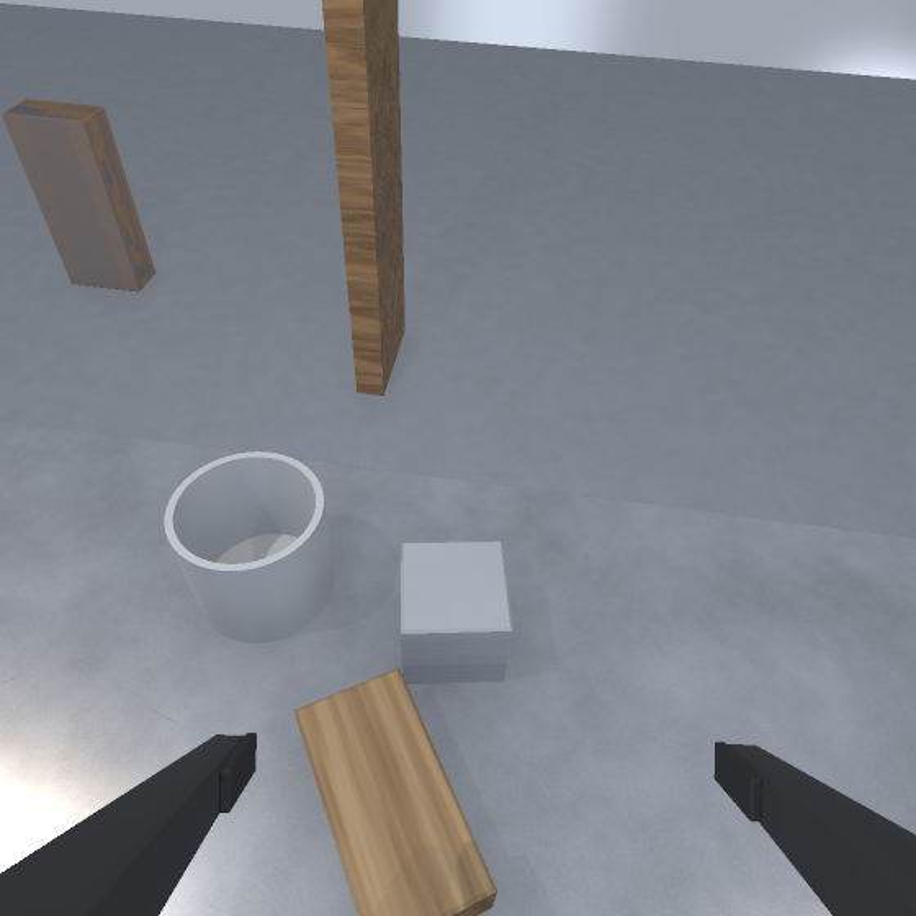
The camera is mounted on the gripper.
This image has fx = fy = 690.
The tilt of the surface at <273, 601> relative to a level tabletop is 89 deg.
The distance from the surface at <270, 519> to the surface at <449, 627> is 12 centimetres.
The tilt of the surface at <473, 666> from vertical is 0 deg.
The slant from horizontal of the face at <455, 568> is 0 deg.
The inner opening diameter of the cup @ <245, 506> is 6 centimetres.
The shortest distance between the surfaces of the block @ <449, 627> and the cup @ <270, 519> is 3 centimetres.
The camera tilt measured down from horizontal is 46 deg.
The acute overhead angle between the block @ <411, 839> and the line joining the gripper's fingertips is 64 deg.
